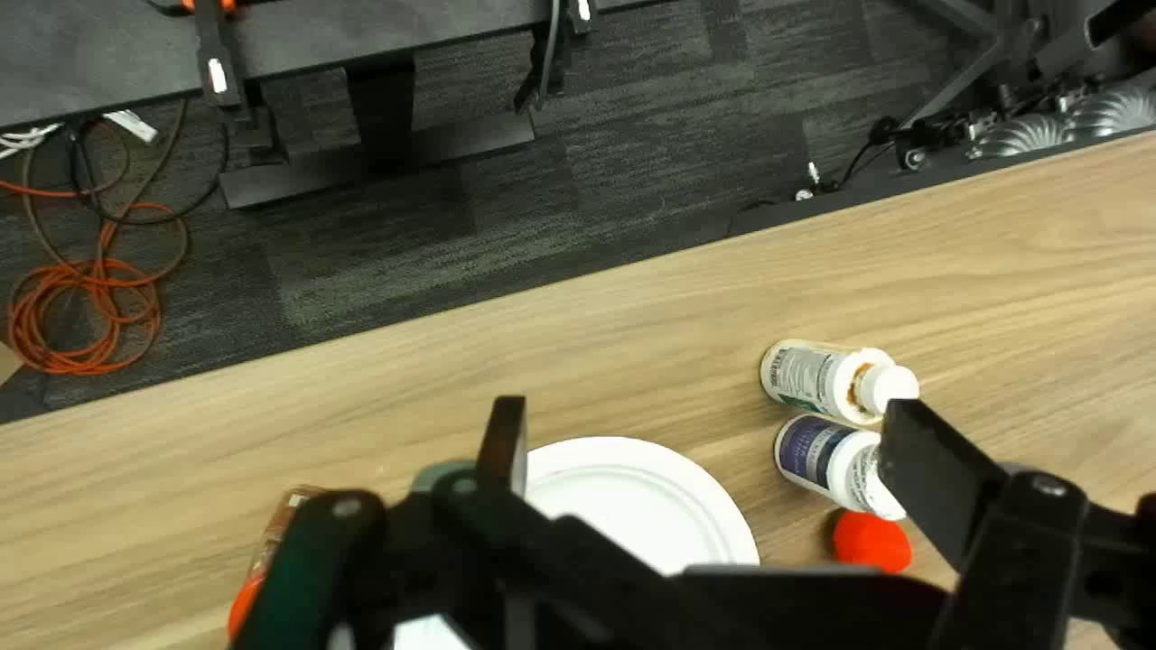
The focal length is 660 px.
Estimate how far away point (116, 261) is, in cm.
127.9
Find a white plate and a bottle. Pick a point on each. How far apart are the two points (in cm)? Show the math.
White plate: pixel (619, 481), depth ~ 38.9 cm
Bottle: pixel (836, 380), depth ~ 35.7 cm
Gap across the image ~ 13.1 cm
Depth gap = 38.9 - 35.7 = 3.2 cm
Straight-line distance = sqrt(gap across the image**2 + depth gap**2) = sqrt(13.1**2 + 3.2**2) = 13.5 cm
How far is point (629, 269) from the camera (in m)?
0.395
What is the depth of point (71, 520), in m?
0.326
